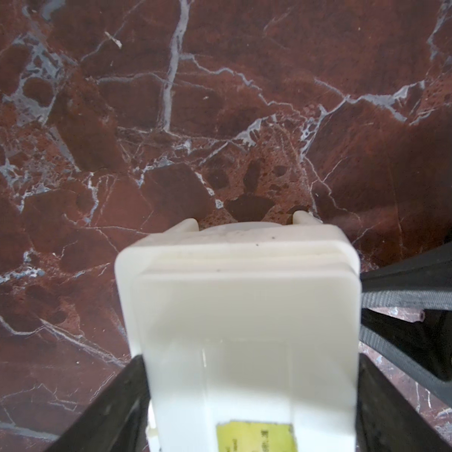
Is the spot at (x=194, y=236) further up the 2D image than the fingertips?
yes

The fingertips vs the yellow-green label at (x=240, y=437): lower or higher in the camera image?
higher

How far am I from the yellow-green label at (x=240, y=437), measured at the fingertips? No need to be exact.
about 2cm

